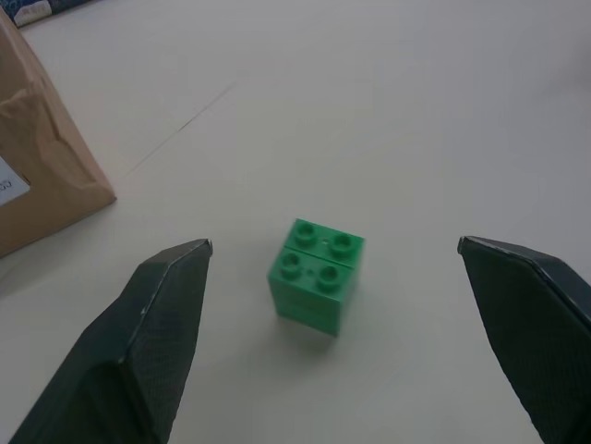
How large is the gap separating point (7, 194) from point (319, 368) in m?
0.18

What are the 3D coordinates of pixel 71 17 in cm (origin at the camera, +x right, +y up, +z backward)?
(-25.2, 23.2, -40.4)

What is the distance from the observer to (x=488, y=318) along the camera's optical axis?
8.4 cm

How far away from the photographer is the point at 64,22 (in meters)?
0.40

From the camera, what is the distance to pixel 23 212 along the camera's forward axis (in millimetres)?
200

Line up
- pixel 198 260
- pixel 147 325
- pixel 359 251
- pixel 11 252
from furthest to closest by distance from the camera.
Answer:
pixel 11 252, pixel 359 251, pixel 198 260, pixel 147 325

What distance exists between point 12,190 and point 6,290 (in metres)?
0.05

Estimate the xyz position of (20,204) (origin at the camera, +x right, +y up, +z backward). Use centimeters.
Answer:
(-15.1, 1.0, -19.7)

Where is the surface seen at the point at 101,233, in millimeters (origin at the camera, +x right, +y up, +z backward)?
(-113, -6, -210)

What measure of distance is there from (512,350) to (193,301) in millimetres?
69

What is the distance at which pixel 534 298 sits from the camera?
69 millimetres

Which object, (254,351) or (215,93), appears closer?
(254,351)

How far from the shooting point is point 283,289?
14.8cm

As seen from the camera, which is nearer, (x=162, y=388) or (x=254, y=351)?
(x=162, y=388)

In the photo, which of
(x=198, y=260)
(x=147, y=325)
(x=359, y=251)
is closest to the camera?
(x=147, y=325)

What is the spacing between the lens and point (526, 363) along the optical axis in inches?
2.78

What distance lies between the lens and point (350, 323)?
15.9cm

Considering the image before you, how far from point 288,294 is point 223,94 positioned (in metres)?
0.19

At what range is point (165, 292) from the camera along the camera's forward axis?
6.8 cm

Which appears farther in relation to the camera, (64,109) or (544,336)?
(64,109)

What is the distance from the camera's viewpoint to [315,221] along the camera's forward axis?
19.3cm
